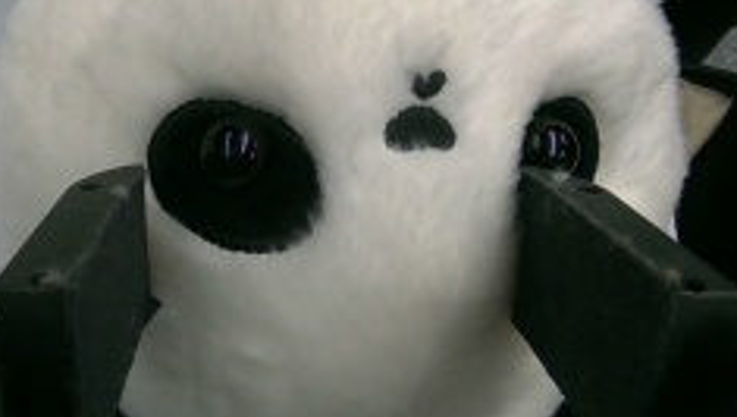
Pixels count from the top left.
Which is nearer in depth, the spot at (x=609, y=105) or the spot at (x=14, y=136)? The spot at (x=14, y=136).
Ranking the spot at (x=653, y=114) and the spot at (x=199, y=264) by distance from the camera, which comes out farther? The spot at (x=653, y=114).
How far does the spot at (x=167, y=111) lie from the point of view of this shot? Around 0.090 metres.
Can you tell how far the spot at (x=396, y=371) is from the camera? Around 0.115 metres.
